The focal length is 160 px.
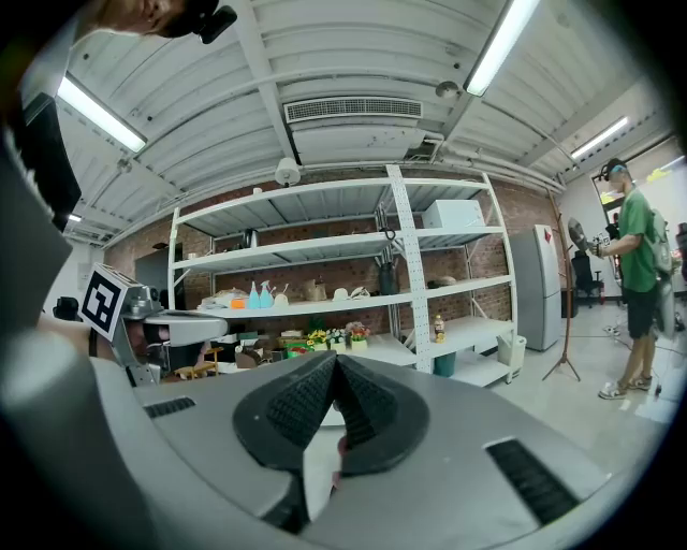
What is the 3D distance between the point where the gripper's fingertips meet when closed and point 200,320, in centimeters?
17.0

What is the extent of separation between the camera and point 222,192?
1.788 meters

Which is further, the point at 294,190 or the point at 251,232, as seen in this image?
the point at 251,232

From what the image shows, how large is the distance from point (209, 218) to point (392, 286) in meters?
1.657

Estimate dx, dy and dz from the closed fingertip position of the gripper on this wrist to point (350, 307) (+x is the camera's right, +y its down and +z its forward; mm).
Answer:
(85, 157, 901)

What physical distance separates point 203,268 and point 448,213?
216.9cm

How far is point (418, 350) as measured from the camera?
96.1 cm

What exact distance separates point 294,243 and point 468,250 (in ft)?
6.329

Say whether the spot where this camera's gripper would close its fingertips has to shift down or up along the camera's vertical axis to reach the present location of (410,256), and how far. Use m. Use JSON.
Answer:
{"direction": "up", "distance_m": 0.176}

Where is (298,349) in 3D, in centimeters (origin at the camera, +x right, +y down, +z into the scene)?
(-31.2, 59.8, 120.2)

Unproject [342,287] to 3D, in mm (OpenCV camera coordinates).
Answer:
(49, 132, 1671)

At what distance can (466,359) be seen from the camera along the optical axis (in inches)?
52.97

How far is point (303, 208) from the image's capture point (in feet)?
4.581

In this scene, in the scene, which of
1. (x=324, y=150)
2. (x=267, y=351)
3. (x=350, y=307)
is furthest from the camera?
(x=324, y=150)

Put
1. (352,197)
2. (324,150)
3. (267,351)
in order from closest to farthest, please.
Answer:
(267,351) → (352,197) → (324,150)

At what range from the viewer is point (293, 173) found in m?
1.185

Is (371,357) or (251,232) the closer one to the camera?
(371,357)

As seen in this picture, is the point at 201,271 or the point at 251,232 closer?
the point at 251,232

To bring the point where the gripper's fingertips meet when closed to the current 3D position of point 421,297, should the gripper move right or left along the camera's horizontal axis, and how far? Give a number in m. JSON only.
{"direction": "right", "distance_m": 0.556}

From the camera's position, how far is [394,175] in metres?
1.071

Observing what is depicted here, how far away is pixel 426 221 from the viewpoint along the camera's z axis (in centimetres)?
131.3

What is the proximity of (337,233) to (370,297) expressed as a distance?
0.897m

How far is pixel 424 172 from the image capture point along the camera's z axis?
1.785m

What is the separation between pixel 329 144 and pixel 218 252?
1756 millimetres

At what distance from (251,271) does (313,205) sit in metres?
1.003

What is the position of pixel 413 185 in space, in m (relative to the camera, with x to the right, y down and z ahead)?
(0.584, -0.691, 1.089)

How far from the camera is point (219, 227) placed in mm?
1443
